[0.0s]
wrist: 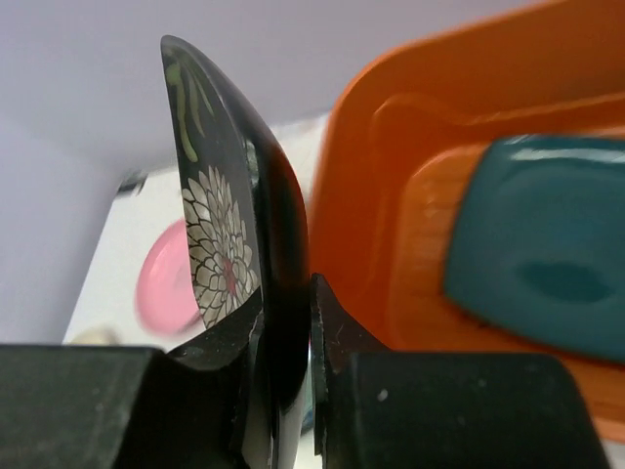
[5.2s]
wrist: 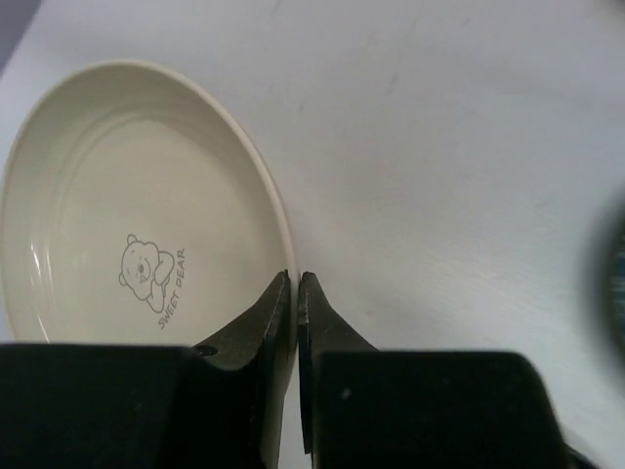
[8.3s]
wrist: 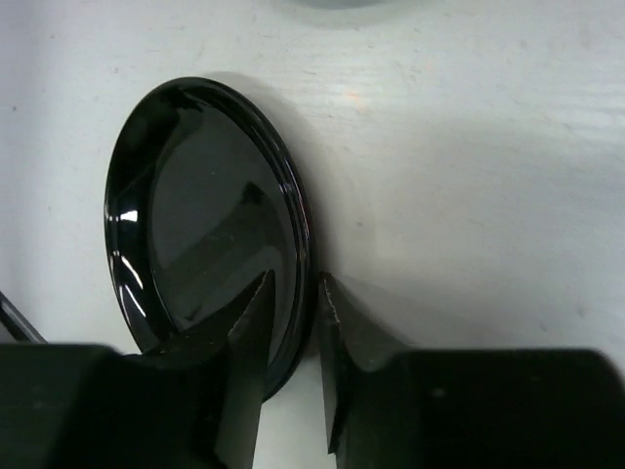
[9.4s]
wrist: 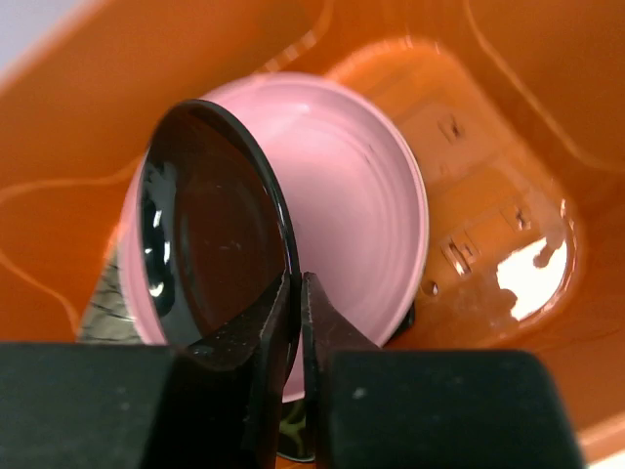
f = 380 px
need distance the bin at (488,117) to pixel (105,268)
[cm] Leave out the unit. 32.5
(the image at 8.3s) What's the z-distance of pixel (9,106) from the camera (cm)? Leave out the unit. 34.0
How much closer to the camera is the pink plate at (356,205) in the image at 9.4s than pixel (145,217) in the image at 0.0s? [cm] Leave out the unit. 57.3
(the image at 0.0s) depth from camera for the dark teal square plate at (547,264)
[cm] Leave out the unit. 29.5
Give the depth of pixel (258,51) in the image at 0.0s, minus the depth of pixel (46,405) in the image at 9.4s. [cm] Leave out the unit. 47.6
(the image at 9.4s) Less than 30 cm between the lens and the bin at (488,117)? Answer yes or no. yes
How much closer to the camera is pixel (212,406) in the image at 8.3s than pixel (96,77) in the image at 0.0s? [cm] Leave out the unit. 54.8
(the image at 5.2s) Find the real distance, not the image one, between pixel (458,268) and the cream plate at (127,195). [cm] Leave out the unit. 18.6
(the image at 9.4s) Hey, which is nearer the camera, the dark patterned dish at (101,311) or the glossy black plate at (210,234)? glossy black plate
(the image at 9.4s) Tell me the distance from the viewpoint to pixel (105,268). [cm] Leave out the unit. 32.9
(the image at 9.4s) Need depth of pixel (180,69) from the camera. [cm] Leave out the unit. 25.5
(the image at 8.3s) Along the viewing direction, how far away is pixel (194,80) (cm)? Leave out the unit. 15.7
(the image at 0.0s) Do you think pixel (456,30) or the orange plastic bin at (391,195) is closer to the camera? pixel (456,30)
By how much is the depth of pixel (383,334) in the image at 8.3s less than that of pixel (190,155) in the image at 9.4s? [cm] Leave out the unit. 10.0
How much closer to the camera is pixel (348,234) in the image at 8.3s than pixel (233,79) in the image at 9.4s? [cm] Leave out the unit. 14.2
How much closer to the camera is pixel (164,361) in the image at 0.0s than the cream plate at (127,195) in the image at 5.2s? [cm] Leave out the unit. 15.6
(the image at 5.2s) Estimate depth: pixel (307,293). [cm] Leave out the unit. 11.9
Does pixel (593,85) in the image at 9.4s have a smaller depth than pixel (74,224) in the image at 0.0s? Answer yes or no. yes
